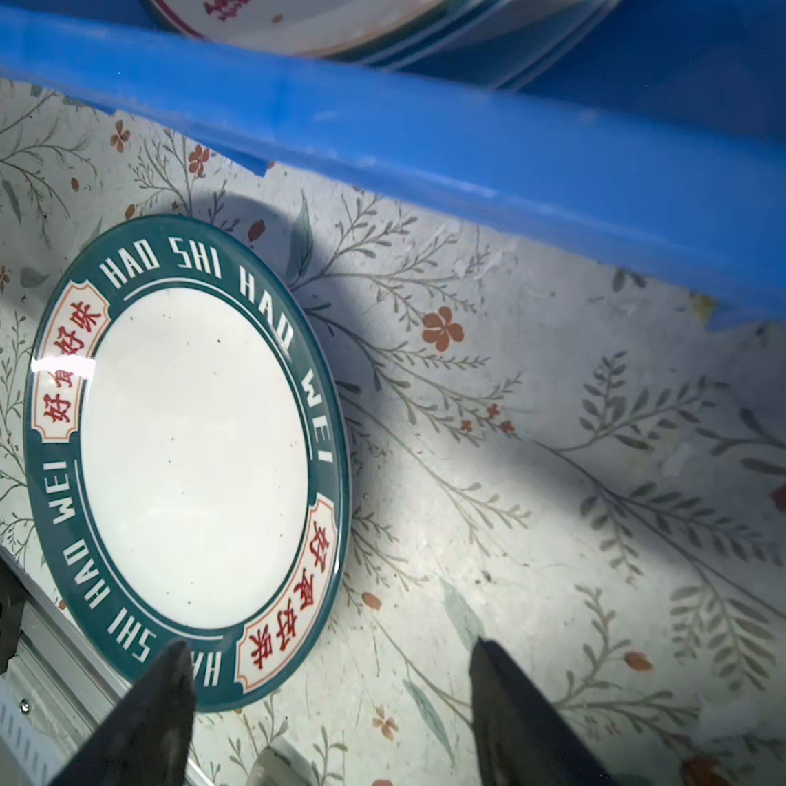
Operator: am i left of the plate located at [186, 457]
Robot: no
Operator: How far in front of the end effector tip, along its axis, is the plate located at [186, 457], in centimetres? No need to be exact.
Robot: 12 cm
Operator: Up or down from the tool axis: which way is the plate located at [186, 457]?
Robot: down
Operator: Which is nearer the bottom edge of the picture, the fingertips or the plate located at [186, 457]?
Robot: the fingertips
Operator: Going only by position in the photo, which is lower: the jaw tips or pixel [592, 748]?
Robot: pixel [592, 748]
